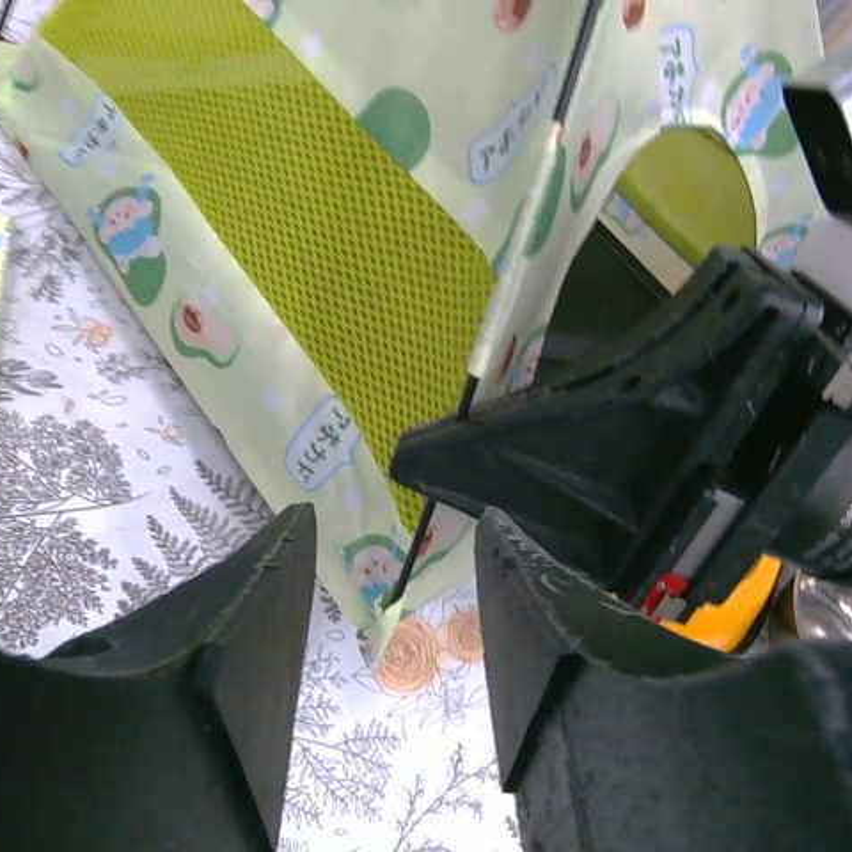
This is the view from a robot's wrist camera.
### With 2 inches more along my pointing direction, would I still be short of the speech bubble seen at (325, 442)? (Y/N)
Y

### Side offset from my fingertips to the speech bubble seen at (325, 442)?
Left: 1.2 inches

